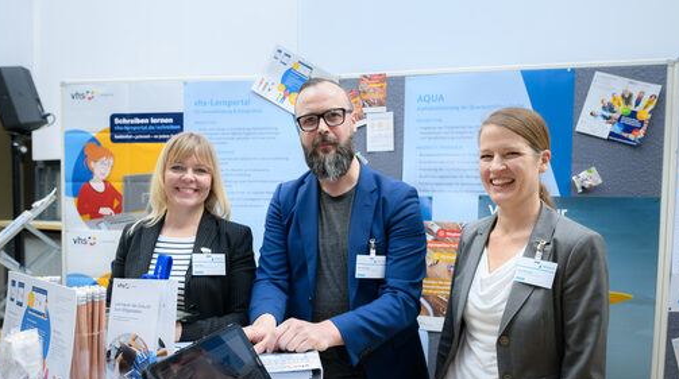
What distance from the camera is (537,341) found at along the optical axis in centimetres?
104

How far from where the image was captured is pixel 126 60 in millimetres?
3172

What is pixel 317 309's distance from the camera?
133 cm

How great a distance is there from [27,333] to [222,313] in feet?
2.33

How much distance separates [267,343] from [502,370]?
603 millimetres

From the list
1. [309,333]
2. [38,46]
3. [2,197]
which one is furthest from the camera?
[2,197]

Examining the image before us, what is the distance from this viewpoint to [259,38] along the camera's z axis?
9.47ft

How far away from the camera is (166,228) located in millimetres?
1519

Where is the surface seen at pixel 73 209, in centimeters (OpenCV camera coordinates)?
(-165, 12, 252)

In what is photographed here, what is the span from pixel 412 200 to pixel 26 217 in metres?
2.78

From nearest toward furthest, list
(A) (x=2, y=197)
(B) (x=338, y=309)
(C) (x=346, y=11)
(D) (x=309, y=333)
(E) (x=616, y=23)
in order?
(D) (x=309, y=333), (B) (x=338, y=309), (E) (x=616, y=23), (C) (x=346, y=11), (A) (x=2, y=197)

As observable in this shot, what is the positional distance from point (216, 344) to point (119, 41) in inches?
123

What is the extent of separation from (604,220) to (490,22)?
4.27 feet

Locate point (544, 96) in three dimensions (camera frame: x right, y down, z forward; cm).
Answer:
(99, -45, 201)

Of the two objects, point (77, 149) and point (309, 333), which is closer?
point (309, 333)

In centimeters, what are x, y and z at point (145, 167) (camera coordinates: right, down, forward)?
(-117, -13, 244)

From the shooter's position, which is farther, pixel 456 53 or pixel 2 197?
pixel 2 197

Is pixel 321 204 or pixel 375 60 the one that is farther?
pixel 375 60

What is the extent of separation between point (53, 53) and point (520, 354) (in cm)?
397

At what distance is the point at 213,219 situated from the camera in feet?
5.01

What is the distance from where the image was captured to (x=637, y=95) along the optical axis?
191cm

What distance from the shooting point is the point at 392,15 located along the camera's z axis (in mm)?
2634

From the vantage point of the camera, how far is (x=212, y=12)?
2.97 m
